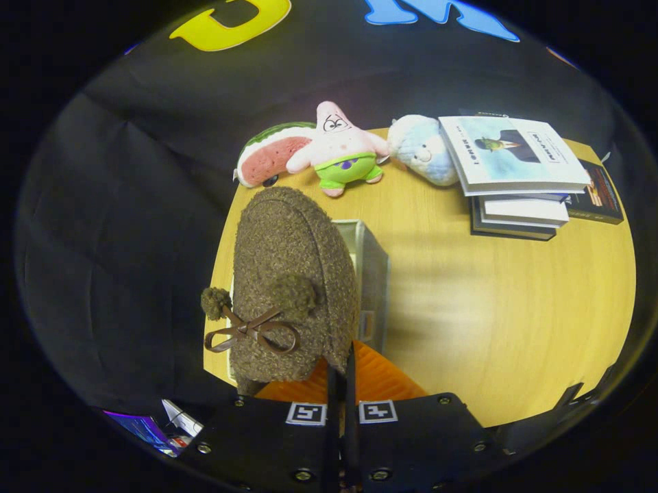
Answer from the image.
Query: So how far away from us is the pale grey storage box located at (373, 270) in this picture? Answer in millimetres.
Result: Approx. 292 mm
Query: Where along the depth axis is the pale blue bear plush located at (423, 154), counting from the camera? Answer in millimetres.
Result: Approx. 348 mm
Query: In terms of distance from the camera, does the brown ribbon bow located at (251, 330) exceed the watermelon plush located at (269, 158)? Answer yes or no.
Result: No
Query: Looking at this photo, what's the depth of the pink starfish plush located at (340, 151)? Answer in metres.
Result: Approx. 0.399 m
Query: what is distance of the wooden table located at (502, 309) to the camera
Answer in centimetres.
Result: Approx. 28.0 cm
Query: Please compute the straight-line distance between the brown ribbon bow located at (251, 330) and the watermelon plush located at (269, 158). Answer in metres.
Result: Approx. 0.516 m
